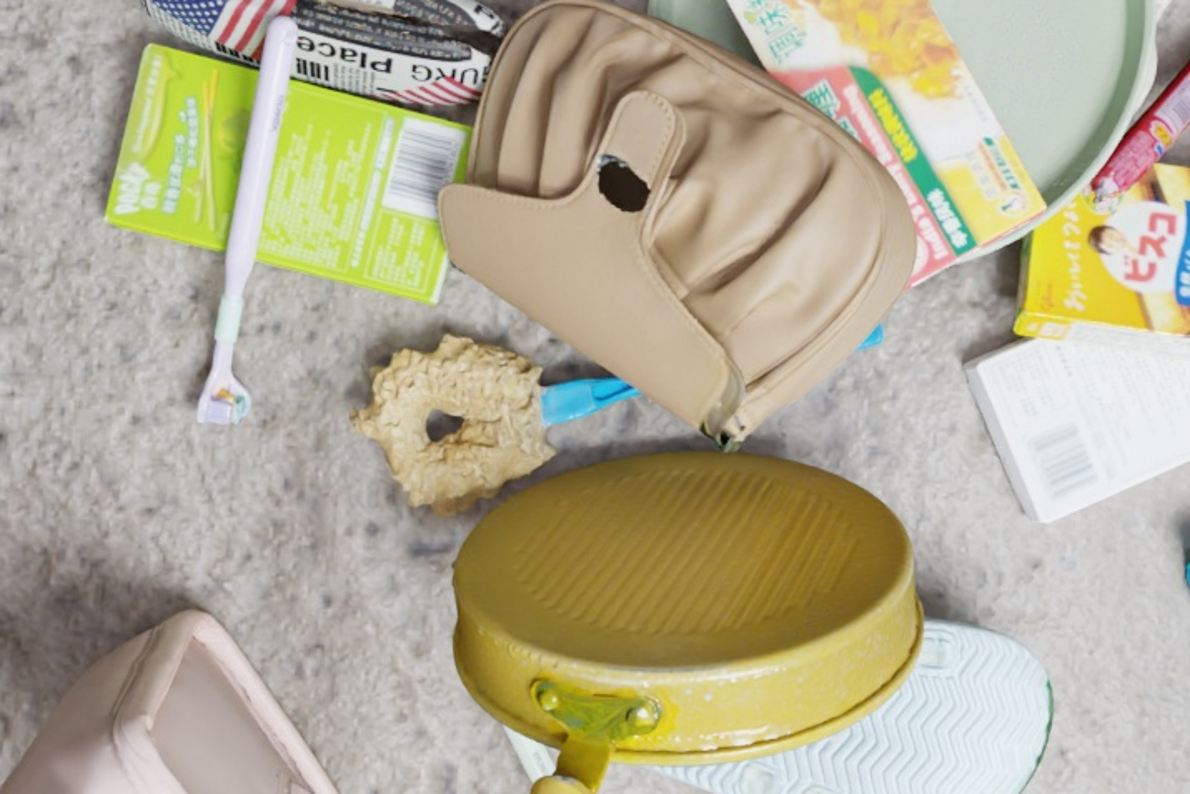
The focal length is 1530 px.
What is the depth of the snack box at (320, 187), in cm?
70.9
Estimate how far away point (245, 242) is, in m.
0.671
